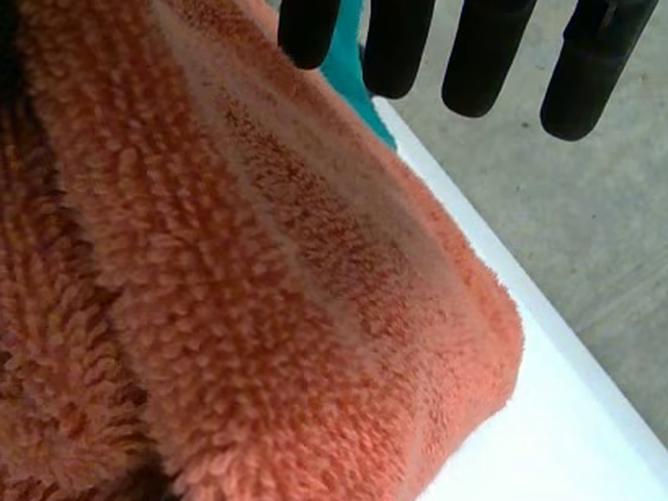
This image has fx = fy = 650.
[request] Using depth, how far is pixel (626, 242) from pixel (660, 260)? Measure in centimeters. Round it. Don't use digits.
[reply] four centimetres
[request] Estimate depth: pixel (662, 332). Measure in centimeters. Round it. Don't use digits.
[reply] sixty-one centimetres
[request] depth from camera for pixel (659, 431)
Measure in centimeters. Round it. Don't use digits.
[reply] sixty centimetres
